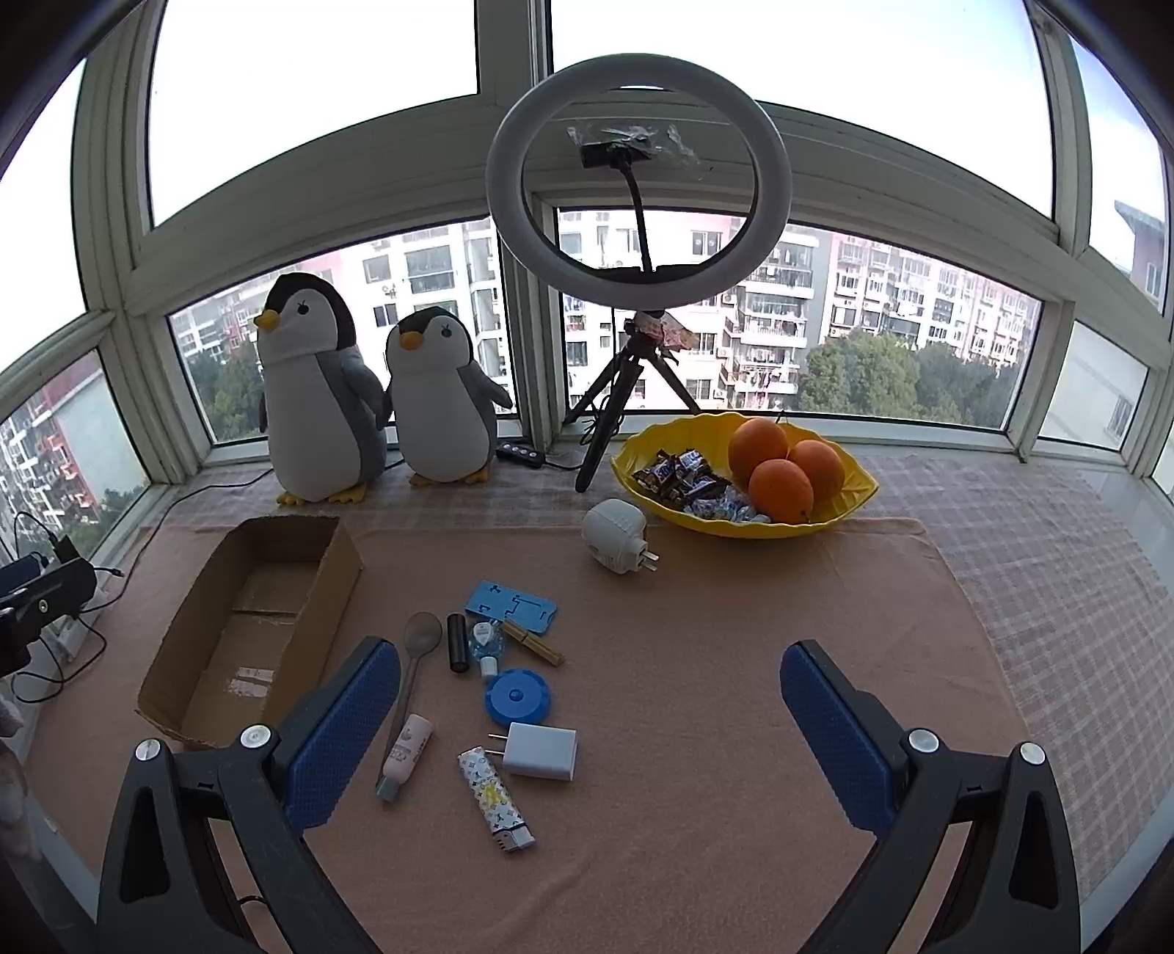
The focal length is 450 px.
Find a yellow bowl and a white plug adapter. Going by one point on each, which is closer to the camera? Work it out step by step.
Yellow bowl: pixel (852, 500), depth ≈ 45.7 cm
White plug adapter: pixel (618, 538), depth ≈ 39.9 cm
Compare the depths: 39.9 < 45.7
Closer to the camera: white plug adapter
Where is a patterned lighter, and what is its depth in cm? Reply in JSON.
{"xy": [494, 802], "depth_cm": 25.3}
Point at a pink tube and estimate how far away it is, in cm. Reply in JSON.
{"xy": [406, 753], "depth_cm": 27.3}
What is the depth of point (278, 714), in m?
0.253
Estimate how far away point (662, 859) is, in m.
0.226
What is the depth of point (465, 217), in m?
0.440
